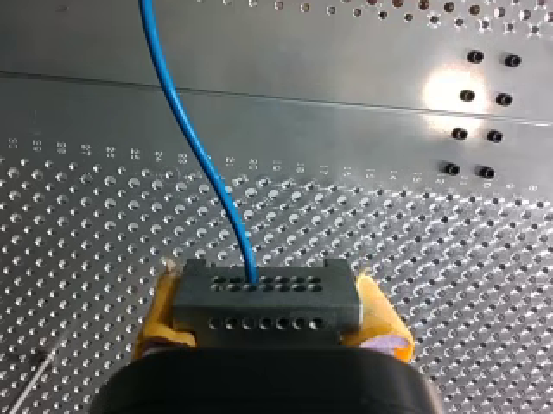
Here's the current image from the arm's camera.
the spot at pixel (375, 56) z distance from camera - 418mm.
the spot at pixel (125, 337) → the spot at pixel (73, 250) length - 95mm.
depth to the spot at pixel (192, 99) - 421mm.
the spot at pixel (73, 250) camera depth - 454mm.
